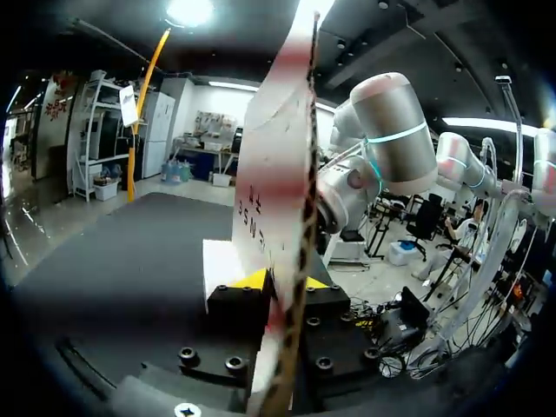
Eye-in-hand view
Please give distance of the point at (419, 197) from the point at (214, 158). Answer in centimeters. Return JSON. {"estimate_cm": 628}
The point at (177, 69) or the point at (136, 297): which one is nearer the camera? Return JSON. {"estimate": "point at (136, 297)"}
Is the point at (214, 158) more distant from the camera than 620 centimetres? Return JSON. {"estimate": false}
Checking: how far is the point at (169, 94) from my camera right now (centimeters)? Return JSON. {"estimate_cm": 353}
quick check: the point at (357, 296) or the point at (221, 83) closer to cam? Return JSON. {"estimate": "point at (357, 296)"}
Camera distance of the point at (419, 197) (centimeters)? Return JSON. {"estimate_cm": 477}
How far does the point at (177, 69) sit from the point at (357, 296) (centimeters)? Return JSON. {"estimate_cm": 592}
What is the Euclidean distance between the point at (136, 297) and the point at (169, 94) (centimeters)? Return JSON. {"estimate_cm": 520}
